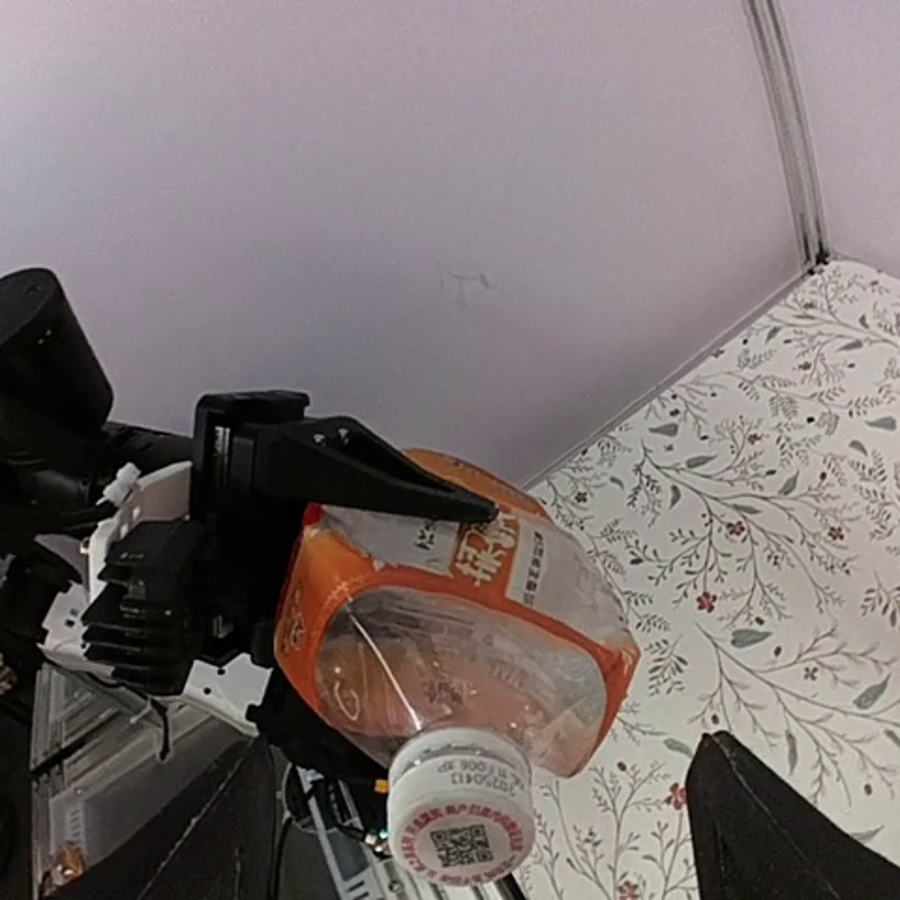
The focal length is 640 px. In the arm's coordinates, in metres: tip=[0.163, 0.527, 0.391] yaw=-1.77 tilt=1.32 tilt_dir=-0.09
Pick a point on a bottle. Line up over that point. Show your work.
Bottle: pixel (465, 651)
Going straight down, the gripper lands at: (525, 804)
Error right in the image ≈ -0.020 m
Error up in the image ≈ 0.050 m
Image right, in the arm's axes = (cos(yaw), sin(yaw)) = (cos(-1.77), sin(-1.77)) = (-0.198, -0.980)
Image up, in the arm's axes = (-sin(yaw), cos(yaw)) = (0.980, -0.198)
Move = error right · image right + error up · image up = -0.020 · (-0.198, -0.980) + 0.050 · (0.980, -0.198) = (0.053, 0.010) m
Target = tip + move = (0.163, 0.527) + (0.053, 0.010) = (0.216, 0.537) m
Distance to move = √(0.053² + 0.010²) = 0.054 m
Lined up to begin with (within 0.02 m)? 0.054 ≥ 0.02, so no
